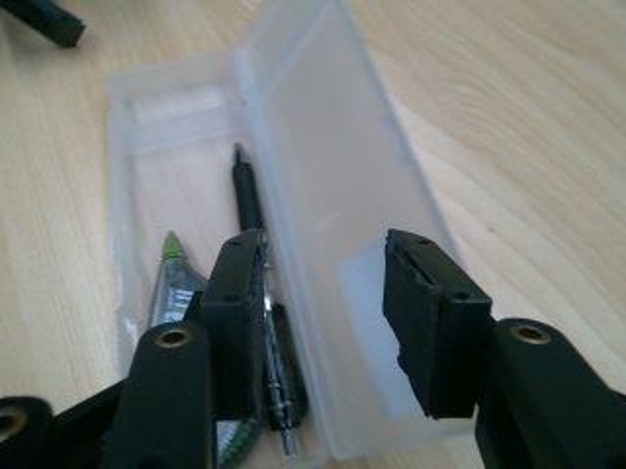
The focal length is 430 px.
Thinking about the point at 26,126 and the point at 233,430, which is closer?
the point at 233,430

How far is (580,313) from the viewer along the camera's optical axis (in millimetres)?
190

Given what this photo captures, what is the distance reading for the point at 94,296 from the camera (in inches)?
7.48

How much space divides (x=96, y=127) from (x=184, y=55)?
71 millimetres

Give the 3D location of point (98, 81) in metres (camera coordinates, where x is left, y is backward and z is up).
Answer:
(0.130, -0.250, 0.093)

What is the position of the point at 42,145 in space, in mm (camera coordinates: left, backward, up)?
(151, -228, 50)

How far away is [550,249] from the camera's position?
20.3 centimetres

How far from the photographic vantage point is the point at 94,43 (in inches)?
10.40

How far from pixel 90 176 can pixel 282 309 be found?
0.419 feet

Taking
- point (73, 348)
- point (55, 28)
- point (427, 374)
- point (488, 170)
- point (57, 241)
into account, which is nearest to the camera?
point (427, 374)

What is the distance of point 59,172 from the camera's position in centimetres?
22.0

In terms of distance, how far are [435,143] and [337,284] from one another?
9.7 centimetres

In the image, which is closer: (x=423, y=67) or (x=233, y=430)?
(x=233, y=430)

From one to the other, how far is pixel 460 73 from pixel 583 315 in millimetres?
148

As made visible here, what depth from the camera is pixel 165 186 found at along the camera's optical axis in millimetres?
217

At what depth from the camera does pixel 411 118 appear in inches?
9.38

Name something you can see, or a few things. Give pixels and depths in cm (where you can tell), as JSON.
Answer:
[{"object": "pen", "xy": [247, 196], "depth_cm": 20.3}, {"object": "case", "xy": [335, 147]}]

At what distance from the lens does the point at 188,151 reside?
22.7 centimetres
